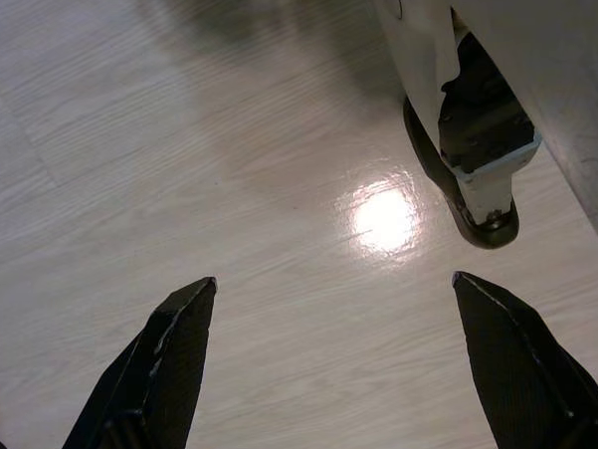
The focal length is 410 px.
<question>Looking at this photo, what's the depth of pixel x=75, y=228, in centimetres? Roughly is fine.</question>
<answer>Approximately 49cm</answer>
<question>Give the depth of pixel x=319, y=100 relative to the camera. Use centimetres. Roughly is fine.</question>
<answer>Approximately 44cm</answer>
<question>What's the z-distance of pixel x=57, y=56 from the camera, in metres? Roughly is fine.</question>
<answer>Approximately 0.45m</answer>
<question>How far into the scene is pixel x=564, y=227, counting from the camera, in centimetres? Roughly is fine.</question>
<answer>Approximately 45cm</answer>
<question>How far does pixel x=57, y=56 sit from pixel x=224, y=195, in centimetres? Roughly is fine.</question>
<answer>Approximately 24cm</answer>
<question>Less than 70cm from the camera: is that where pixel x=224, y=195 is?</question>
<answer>Yes</answer>
